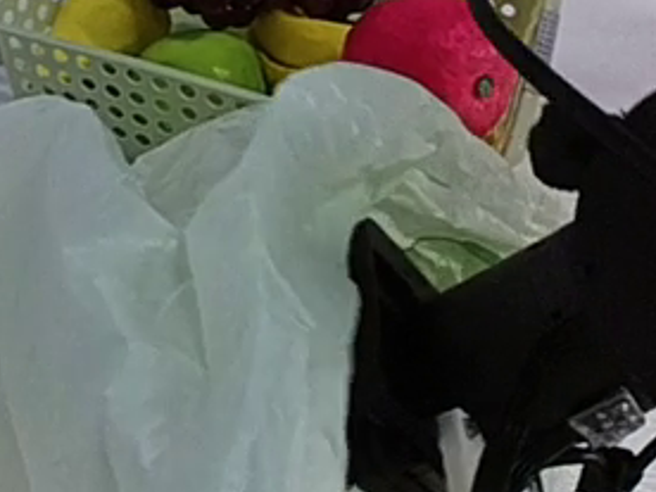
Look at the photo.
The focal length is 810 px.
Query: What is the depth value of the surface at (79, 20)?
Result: 42.7 centimetres
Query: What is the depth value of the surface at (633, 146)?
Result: 12.6 centimetres
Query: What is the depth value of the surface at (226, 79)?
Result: 40.7 centimetres
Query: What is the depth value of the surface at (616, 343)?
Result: 13.0 centimetres
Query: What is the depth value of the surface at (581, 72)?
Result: 54.1 centimetres
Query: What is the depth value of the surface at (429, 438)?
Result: 19.1 centimetres
